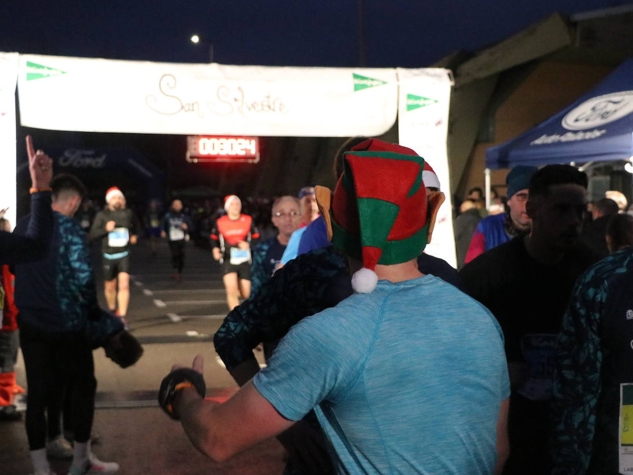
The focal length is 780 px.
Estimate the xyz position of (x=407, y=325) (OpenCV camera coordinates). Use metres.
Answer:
(0.19, 0.19, 1.65)

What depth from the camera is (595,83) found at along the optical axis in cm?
2317

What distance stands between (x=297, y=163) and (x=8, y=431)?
32.6 metres

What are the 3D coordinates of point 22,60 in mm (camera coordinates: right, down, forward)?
(-2333, -1406, 6288)

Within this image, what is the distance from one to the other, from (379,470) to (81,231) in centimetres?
423

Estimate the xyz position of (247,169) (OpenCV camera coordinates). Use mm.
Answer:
(-4414, -4387, 50541)

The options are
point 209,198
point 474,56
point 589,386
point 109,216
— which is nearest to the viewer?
point 589,386

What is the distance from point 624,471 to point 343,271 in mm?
1064

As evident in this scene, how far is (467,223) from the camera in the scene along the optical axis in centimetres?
1080

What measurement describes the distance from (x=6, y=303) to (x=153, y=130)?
1922 millimetres

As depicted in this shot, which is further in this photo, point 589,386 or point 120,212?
point 120,212

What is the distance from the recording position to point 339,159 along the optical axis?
2850mm

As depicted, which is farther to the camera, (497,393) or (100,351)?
(100,351)

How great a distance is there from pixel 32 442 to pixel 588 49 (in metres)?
19.0

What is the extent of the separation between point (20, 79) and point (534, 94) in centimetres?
1949

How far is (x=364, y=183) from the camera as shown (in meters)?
1.66

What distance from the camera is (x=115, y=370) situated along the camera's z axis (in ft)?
30.7

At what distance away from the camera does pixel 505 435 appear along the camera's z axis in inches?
76.9

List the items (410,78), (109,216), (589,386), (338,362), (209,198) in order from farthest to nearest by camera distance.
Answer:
(209,198)
(109,216)
(410,78)
(589,386)
(338,362)

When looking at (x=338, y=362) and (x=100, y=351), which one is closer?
(x=338, y=362)

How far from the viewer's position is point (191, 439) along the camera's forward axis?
1739mm

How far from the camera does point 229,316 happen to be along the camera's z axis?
275cm

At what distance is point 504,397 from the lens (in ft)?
6.14
